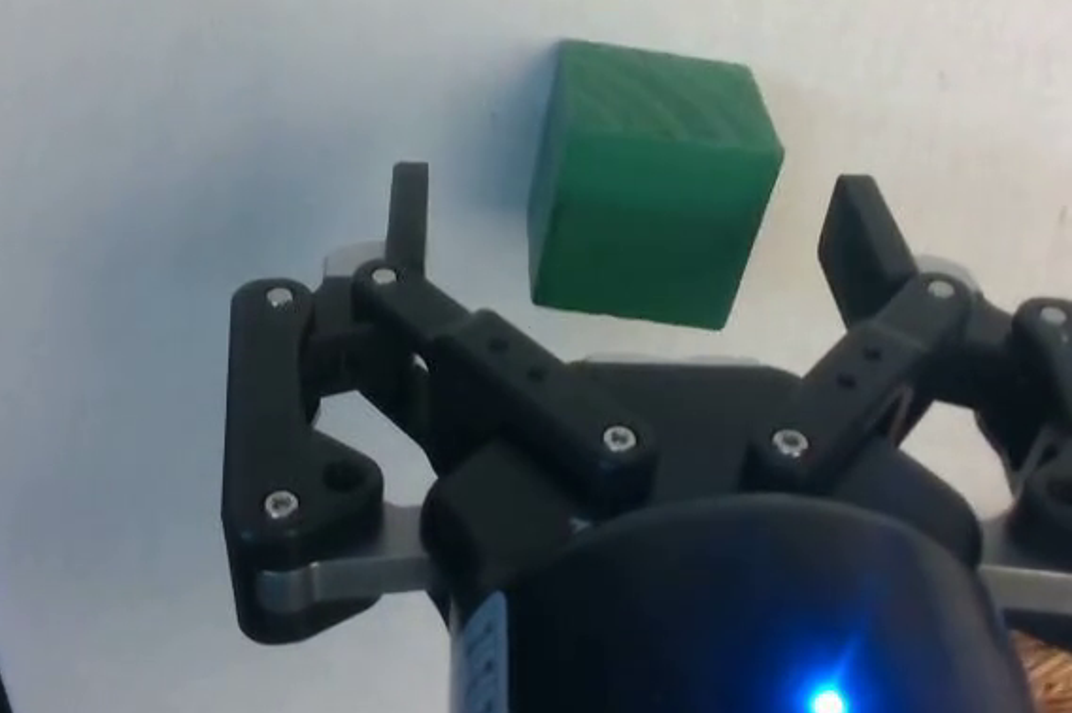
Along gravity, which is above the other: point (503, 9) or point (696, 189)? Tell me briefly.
It's point (696, 189).
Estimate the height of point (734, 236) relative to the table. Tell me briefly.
Its height is 49 mm.
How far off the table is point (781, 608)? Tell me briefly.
Its height is 206 mm.
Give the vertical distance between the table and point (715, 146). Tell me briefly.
Its height is 47 mm.
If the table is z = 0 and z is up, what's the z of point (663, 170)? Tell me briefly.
It's 49 mm up.
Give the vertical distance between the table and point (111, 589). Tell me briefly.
Its height is 0 mm.
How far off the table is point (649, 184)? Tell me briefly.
It's 49 mm up.
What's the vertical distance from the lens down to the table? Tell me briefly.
The camera is at 280 mm.
